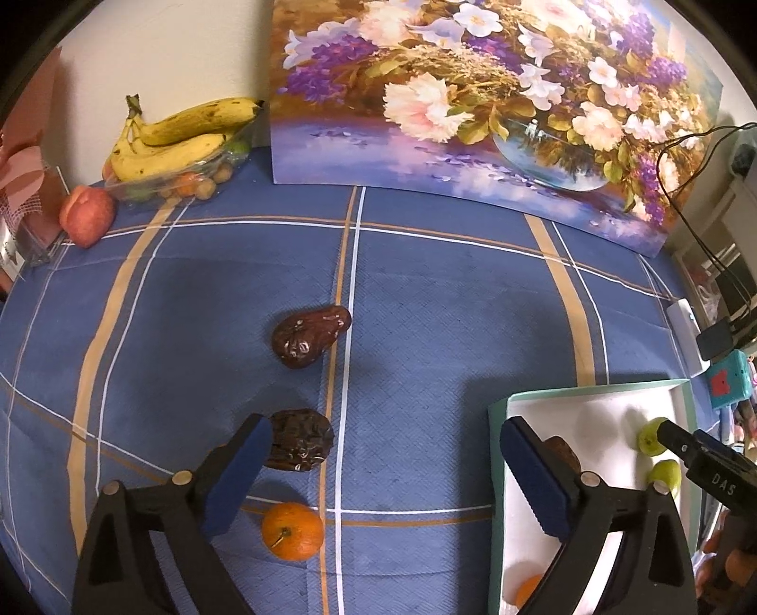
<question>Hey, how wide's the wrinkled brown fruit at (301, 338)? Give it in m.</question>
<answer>0.031 metres</answer>
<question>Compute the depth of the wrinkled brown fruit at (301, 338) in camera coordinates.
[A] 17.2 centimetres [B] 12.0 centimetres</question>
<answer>A</answer>
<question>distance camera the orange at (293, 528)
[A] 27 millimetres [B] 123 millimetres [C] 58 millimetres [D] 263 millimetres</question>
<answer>B</answer>
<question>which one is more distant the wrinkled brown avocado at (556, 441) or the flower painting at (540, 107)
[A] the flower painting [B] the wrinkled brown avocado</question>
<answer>A</answer>
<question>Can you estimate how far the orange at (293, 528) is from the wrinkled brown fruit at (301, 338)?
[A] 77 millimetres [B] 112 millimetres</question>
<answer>B</answer>
